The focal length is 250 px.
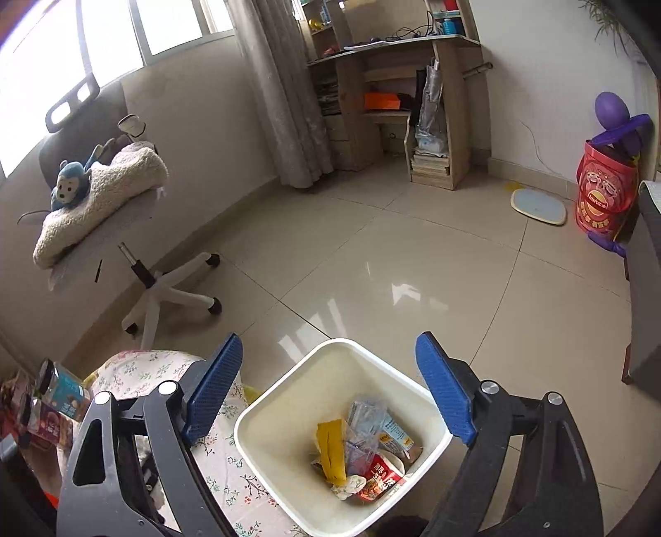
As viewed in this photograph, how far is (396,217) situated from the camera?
100.7cm

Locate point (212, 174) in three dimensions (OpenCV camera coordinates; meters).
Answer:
(-0.644, -0.521, 1.215)

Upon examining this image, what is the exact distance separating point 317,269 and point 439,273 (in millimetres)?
415

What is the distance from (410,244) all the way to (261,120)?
100.5cm

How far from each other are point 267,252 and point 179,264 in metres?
0.605

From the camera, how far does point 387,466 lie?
1.087ft

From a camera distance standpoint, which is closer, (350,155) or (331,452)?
(331,452)

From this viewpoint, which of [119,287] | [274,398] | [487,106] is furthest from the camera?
[119,287]

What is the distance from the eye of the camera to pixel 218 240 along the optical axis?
49.99 inches

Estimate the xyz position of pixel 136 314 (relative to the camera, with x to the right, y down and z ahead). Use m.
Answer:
(-0.830, 0.190, 0.849)

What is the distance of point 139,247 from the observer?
3.468 ft

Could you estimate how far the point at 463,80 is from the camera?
2.762 feet

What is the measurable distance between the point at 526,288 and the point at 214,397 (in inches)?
31.94

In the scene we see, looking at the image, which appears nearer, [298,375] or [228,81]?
[298,375]

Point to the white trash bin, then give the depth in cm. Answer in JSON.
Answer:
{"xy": [265, 417], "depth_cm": 31.2}

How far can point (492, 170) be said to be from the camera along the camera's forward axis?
105.3cm

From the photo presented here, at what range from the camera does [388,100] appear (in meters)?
1.149

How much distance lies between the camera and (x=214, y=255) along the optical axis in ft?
3.547
